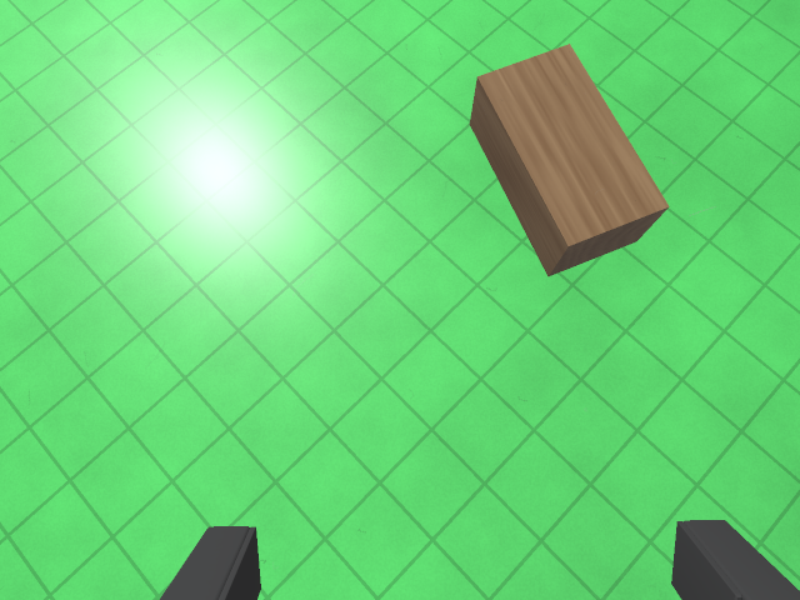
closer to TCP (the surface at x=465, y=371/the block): surface at x=465, y=371
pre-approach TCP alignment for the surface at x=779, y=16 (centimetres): right 15.8, up 12.8
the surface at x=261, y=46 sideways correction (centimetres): left 7.4
